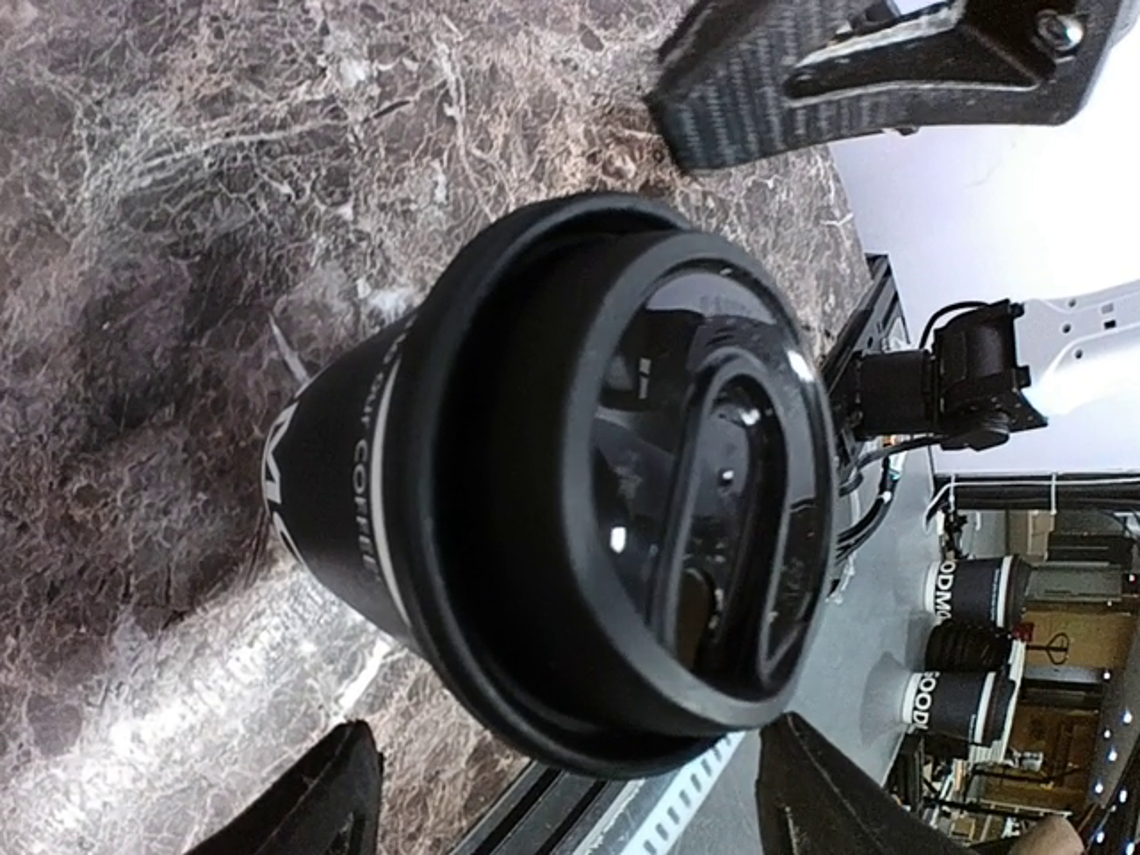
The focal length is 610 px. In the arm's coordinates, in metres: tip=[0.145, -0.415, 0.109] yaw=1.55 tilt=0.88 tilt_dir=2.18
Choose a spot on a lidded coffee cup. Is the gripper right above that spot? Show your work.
Lidded coffee cup: at (537, 483)
Where the gripper would land: (331, 633)
Offset right in the image ≈ -0.027 m, after correcting for the viewing angle (in raw pixels, the point is right of the landing spot)
Offset up in the image ≈ 0.046 m
Image right, in the arm's axes = (cos(yaw), sin(yaw)) = (cos(1.55), sin(1.55)) = (0.021, 1.000)
Image up, in the arm's axes = (-sin(yaw), cos(yaw)) = (-1.000, 0.021)
Move = offset right × image right + offset up × image up = -0.027 × (0.021, 1.000) + 0.046 × (-1.000, 0.021) = (-0.047, -0.026) m
New position = tip + move = (0.145, -0.415) + (-0.047, -0.026) = (0.098, -0.441) m
Length of the move = √((-0.047)² + (-0.026)²) = 0.054 m
Lined up (within 0.02 m)? 0.054 ≥ 0.02, so no
